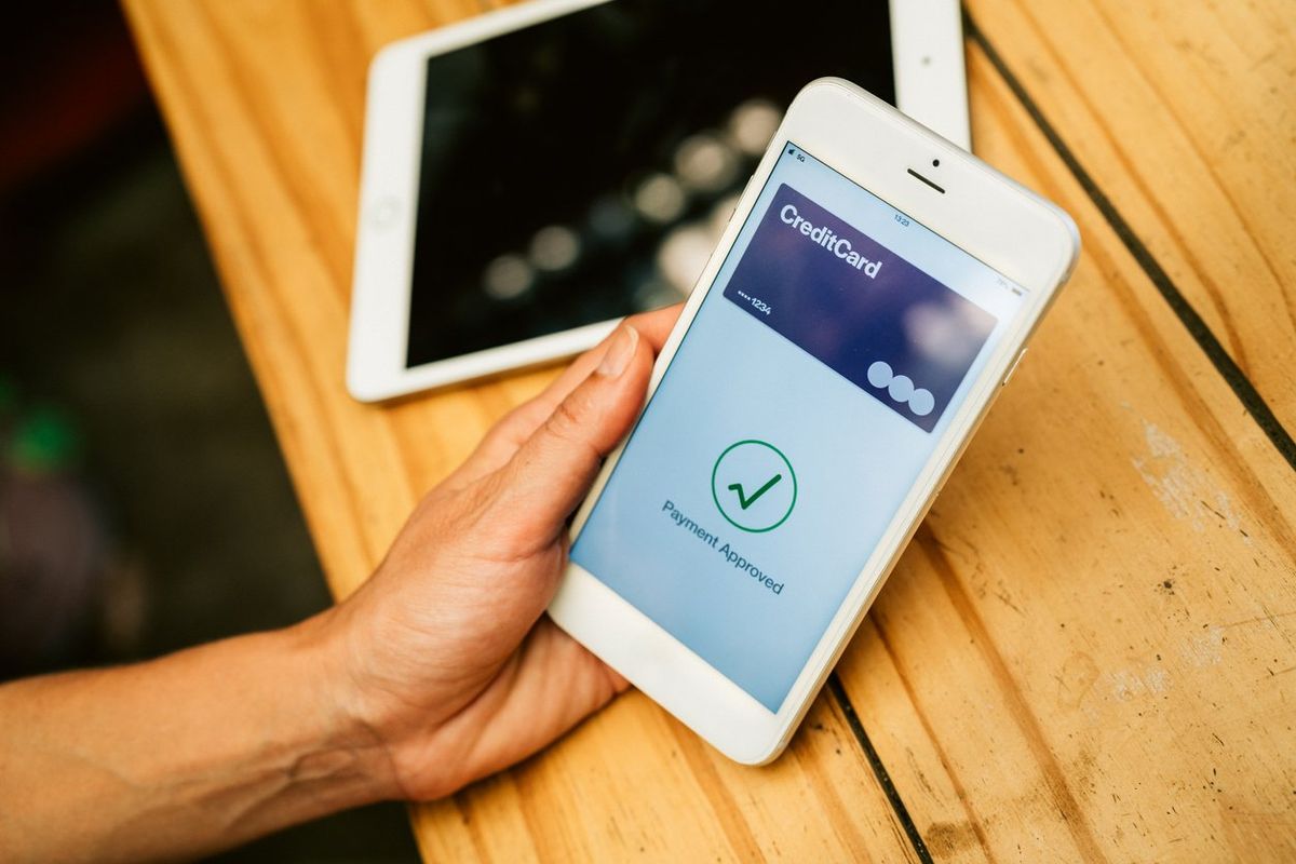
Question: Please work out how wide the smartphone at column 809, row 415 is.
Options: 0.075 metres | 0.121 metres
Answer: 0.075 metres

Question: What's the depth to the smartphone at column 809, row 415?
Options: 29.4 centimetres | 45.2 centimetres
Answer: 29.4 centimetres

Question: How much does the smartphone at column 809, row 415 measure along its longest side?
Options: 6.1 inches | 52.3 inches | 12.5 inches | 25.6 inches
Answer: 6.1 inches

